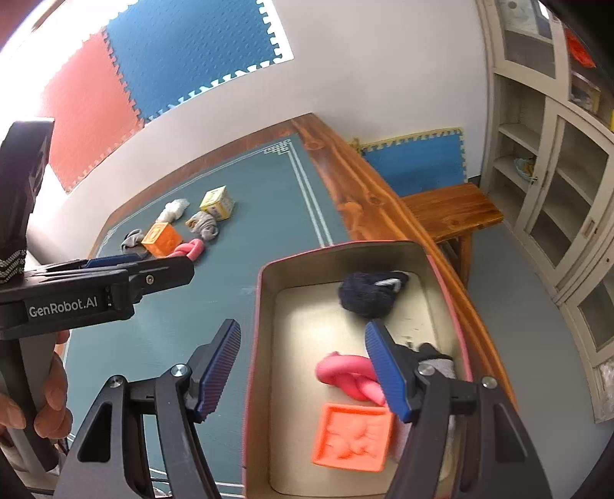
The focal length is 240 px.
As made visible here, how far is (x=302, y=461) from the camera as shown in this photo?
163mm

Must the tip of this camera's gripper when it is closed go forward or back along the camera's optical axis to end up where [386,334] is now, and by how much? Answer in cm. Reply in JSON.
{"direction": "back", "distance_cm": 2.9}

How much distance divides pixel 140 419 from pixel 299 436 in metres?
0.170

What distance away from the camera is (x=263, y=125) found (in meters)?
0.744

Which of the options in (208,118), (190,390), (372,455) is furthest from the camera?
(208,118)

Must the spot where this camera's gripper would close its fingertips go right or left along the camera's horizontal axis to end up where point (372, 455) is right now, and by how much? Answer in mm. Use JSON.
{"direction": "right", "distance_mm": 49}

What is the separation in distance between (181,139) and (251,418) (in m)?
0.895

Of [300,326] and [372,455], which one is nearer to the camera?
[372,455]

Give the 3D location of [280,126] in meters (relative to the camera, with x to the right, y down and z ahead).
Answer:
(-0.073, -0.465, 0.713)

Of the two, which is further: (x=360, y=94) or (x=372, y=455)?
(x=360, y=94)

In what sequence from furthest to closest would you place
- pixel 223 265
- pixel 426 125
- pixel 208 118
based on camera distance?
1. pixel 426 125
2. pixel 208 118
3. pixel 223 265

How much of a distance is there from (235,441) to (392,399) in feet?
0.693

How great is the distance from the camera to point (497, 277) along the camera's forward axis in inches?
34.31

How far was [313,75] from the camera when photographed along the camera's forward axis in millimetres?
630

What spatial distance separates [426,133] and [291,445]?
45.37 inches

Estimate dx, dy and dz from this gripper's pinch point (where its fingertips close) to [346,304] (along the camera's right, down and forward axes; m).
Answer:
(0.041, 0.005, 0.092)

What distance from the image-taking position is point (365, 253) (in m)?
0.241

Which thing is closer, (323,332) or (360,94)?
(323,332)

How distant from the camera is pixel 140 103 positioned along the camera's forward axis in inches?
22.32

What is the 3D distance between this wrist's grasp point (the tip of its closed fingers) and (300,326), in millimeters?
131

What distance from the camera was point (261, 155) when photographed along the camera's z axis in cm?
57.8

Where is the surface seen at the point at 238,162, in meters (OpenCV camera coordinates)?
(-0.176, -0.276, 0.598)

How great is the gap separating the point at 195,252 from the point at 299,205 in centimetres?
19.5

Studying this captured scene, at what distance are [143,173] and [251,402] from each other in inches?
37.86

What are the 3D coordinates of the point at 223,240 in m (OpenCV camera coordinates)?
(-0.136, -0.036, 0.394)

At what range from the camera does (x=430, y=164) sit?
918 millimetres

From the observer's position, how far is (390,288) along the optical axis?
0.219 m
